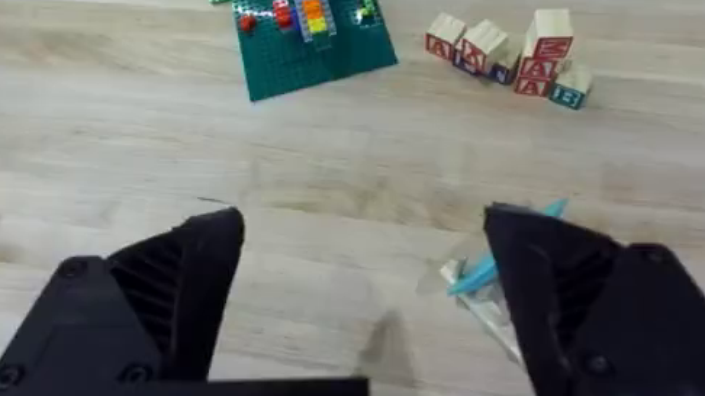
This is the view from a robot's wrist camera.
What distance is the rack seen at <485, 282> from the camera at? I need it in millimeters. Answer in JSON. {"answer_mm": 371}
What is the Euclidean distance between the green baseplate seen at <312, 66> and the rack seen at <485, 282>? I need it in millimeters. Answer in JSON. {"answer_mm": 308}
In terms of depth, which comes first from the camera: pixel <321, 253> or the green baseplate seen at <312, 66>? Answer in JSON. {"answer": "pixel <321, 253>"}
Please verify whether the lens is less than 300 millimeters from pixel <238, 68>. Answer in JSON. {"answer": false}
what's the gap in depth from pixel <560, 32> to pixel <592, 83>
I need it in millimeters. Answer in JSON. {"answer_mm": 81}
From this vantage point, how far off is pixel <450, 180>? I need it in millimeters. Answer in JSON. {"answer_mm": 498}
